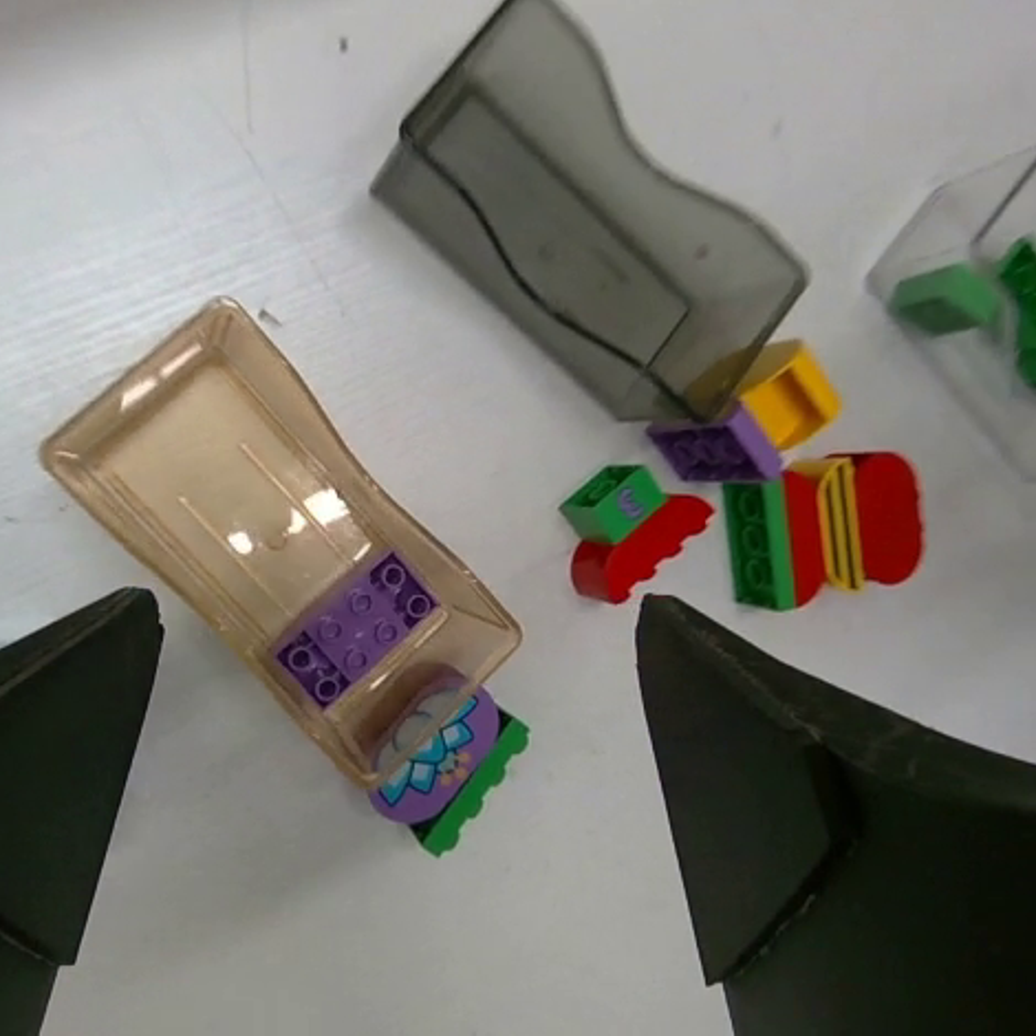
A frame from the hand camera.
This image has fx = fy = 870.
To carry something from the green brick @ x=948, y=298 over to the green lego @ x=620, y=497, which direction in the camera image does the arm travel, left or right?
left
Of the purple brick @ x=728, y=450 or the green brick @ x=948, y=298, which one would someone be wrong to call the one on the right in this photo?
the purple brick
